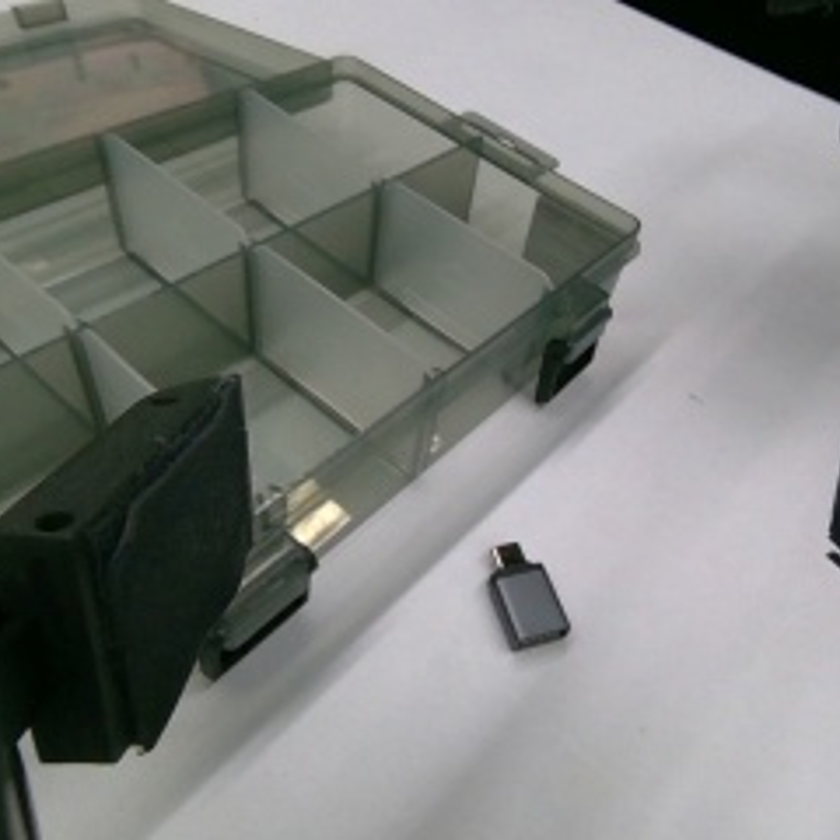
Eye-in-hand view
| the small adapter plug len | 2.7 centimeters |
